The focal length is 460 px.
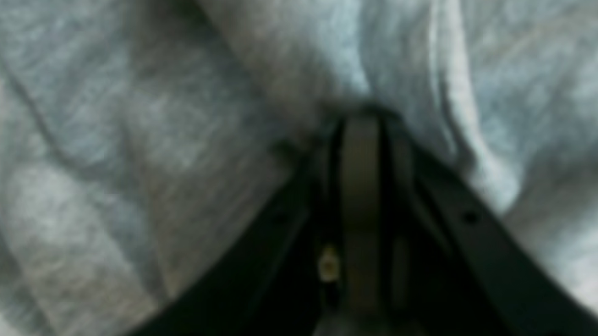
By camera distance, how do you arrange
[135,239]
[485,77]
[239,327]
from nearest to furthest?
[239,327]
[485,77]
[135,239]

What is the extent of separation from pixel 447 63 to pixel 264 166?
5.2cm

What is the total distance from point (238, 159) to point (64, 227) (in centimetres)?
5.3

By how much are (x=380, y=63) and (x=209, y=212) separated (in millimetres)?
57

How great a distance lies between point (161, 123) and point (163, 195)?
0.019m

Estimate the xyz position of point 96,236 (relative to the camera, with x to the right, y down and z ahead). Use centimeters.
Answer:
(-5.4, 1.9, 13.7)

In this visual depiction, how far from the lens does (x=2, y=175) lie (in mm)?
145

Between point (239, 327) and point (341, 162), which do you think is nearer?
point (239, 327)

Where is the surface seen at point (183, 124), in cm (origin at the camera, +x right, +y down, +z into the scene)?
(-2.9, -1.1, 12.6)

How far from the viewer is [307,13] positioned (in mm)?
108

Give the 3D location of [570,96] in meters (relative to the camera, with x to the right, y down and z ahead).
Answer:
(0.057, -0.015, 0.090)

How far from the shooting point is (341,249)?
10.0 centimetres

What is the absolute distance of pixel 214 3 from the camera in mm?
117

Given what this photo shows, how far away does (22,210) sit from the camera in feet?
0.460

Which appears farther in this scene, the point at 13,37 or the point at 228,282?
the point at 13,37

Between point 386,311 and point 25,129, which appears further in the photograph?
point 25,129

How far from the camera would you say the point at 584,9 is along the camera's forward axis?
0.090m

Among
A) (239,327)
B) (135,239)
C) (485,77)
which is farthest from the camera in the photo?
(135,239)

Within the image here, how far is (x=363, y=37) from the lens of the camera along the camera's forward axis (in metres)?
0.108

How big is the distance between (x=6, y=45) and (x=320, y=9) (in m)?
0.096

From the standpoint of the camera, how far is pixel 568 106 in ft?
0.296

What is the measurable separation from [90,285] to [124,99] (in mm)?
51

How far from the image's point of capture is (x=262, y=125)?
0.121 metres
